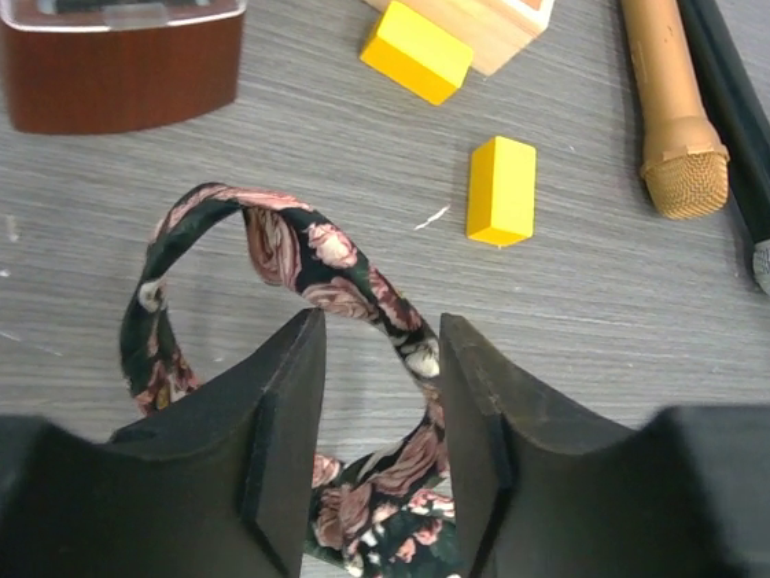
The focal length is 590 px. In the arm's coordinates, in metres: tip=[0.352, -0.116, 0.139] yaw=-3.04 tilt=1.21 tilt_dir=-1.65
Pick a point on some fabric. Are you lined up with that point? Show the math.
Fabric: at (310, 249)
Spot straight below the gripper: (374, 327)
Error right in the image ≈ -0.016 m
Error up in the image ≈ 0.020 m
Image right, in the arm's axes = (cos(yaw), sin(yaw)) = (cos(-3.04), sin(-3.04)) = (-0.995, -0.101)
Image up, in the arm's axes = (-sin(yaw), cos(yaw)) = (0.101, -0.995)
Move = error right · image right + error up · image up = -0.016 · (-0.995, -0.101) + 0.020 · (0.101, -0.995) = (0.018, -0.018) m
New position = tip + move = (0.352, -0.116) + (0.018, -0.018) = (0.370, -0.134) m
Distance to move = √(0.018² + (-0.018)²) = 0.025 m
Lined up (within 0.02 m)? 0.025 ≥ 0.02, so no
